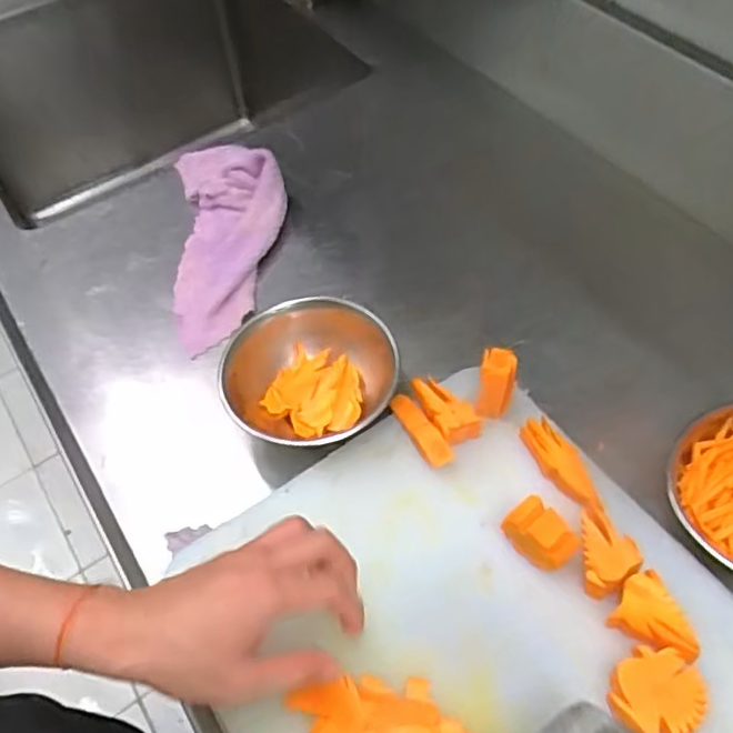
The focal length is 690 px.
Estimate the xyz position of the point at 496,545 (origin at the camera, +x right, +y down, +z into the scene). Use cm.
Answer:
(10.2, 14.0, 53.6)

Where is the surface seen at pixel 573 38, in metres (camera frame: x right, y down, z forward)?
(0.240, -0.381, 0.797)

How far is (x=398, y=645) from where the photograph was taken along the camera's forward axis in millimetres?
506

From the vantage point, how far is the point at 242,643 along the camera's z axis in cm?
39.4

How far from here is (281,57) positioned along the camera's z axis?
118.3cm

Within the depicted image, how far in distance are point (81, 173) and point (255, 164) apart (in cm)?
73.1

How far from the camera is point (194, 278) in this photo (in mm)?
751

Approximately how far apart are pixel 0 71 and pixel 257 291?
2.623 feet

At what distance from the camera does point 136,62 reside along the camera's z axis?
1232 mm

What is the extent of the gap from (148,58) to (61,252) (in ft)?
2.06

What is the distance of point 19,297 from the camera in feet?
2.57

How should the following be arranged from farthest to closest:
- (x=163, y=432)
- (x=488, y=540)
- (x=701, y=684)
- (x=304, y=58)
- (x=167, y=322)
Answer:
(x=304, y=58), (x=167, y=322), (x=163, y=432), (x=488, y=540), (x=701, y=684)

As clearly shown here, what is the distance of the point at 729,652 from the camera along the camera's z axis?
1.578 feet

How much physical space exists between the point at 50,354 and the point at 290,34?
680 millimetres

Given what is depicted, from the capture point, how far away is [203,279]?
0.74 metres

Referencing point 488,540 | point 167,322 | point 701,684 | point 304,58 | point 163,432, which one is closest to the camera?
point 701,684

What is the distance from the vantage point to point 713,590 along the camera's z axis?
19.91 inches

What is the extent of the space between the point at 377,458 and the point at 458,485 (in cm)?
7.2

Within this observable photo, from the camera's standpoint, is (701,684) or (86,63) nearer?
(701,684)

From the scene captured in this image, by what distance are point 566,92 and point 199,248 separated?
48.9 centimetres

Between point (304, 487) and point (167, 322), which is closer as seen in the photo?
point (304, 487)

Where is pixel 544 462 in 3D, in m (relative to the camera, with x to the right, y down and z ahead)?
(0.143, 0.077, 0.551)

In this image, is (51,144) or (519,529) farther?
(51,144)
